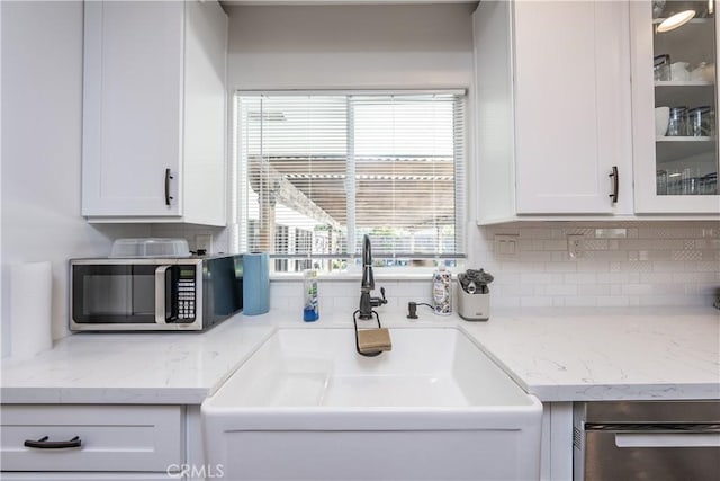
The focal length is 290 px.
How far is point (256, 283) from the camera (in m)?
1.385
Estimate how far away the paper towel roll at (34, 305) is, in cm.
91.5
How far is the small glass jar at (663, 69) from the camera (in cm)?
120.0
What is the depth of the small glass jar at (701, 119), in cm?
122.7
